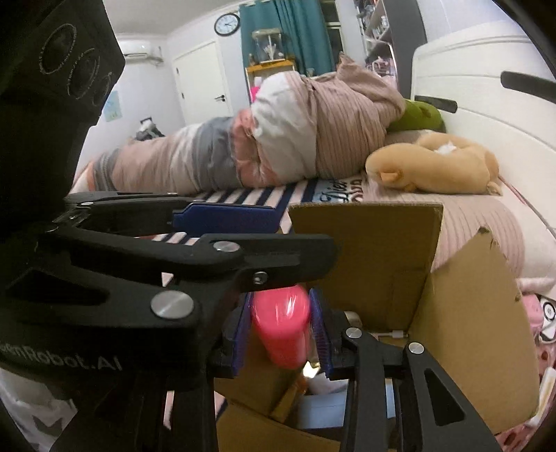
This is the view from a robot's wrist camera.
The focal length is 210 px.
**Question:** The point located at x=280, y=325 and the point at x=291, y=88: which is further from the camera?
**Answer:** point at x=291, y=88

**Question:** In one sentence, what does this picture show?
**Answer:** A black robotic gripper reaches over an open cardboard box with items inside, in a bedroom with a bed behind it.

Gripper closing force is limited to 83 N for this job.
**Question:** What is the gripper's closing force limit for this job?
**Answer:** 83 N

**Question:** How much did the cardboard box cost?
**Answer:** Can't tell from the photo.

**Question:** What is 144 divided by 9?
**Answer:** 16

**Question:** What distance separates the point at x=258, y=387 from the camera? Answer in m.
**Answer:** 0.153

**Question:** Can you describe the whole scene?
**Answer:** A black gripper fills the left and lower part of the view, with something pink near its fingers and an open cardboard box below. Behind it is a bed with striped bedding, a rumpled blanket and a tan plush toy. Further back are a white door, a round wall clock and a teal curtain.

